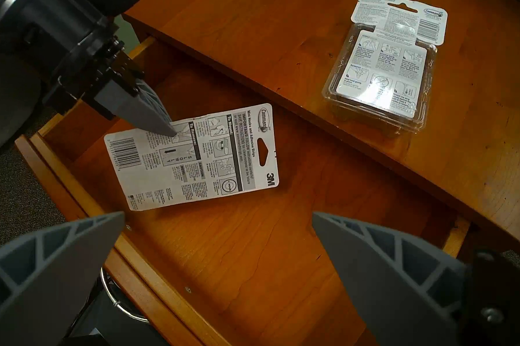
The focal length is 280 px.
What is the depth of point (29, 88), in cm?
108.0
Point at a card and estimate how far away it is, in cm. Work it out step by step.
Position in the image: (193, 161)
Edges: (116, 175), (275, 144)
Span in pixels = √((275 − 116)² + (175 − 144)²) = 162 px
Actual span ≈ 17.1 cm
Distance from the camera = focal length × actual span / span in pixels = 280 × 17.1 / 162 = 29.6 cm
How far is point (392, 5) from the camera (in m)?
0.29
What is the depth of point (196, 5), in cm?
38.7
